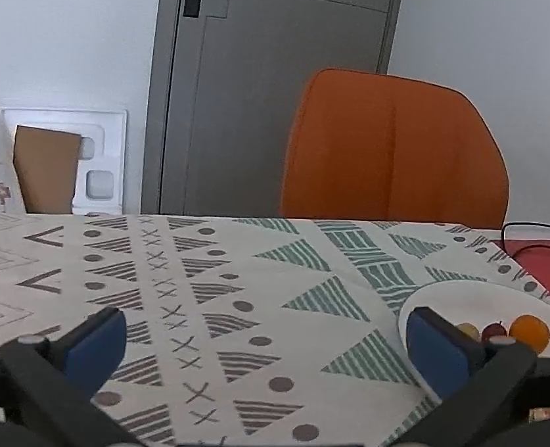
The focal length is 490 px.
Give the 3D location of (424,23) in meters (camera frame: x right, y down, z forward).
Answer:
(0.520, -0.687, 1.536)

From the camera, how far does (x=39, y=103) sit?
4.927ft

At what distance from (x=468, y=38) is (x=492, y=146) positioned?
619mm

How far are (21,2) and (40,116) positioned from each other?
39.8cm

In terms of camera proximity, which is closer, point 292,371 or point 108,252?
point 292,371

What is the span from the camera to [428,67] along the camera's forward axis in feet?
5.037

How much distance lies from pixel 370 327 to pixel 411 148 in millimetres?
553

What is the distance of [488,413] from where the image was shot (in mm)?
70

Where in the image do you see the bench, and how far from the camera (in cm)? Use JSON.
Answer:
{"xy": [169, 285], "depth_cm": 42.5}

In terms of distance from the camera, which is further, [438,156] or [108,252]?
[438,156]

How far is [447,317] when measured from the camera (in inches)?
16.29

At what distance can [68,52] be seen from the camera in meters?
1.455

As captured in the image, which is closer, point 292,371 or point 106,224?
point 292,371

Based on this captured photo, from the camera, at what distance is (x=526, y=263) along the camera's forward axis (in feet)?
1.969

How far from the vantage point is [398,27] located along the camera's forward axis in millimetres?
1691

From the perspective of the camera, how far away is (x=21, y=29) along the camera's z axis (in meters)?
1.371

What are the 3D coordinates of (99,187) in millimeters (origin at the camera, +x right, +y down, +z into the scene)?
(-625, -124, 1661)

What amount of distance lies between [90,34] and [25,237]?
1237mm
